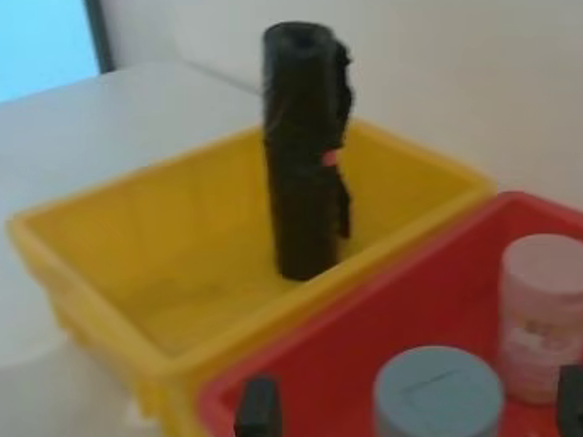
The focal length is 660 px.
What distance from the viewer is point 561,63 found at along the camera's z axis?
1.435 ft

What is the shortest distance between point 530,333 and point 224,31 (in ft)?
1.73

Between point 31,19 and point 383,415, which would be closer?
point 383,415

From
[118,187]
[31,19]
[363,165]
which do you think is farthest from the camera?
[31,19]

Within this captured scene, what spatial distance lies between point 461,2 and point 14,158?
401mm

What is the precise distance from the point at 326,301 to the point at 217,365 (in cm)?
6.1

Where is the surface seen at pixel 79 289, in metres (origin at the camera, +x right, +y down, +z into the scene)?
(-0.101, 0.035, 0.338)

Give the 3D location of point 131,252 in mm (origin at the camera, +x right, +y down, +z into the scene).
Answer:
(-101, 23, 447)

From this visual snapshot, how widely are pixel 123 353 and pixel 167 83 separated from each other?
504mm

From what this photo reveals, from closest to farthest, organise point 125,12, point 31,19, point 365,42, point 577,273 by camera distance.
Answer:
point 577,273, point 365,42, point 125,12, point 31,19

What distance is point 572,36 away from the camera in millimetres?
425

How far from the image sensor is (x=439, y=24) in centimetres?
50.7

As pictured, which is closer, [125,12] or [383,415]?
[383,415]

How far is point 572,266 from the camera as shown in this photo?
0.30 m

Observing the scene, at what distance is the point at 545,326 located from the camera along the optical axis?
302 millimetres

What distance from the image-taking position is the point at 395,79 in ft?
1.85

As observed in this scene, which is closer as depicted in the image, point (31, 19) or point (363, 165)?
point (363, 165)

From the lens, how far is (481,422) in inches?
9.11

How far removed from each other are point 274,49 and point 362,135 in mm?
130

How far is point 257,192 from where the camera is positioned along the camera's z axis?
50.0cm

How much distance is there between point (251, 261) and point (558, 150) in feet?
0.78

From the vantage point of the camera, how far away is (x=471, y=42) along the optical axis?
490mm

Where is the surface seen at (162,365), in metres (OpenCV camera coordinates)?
(-0.055, 0.064, 0.293)
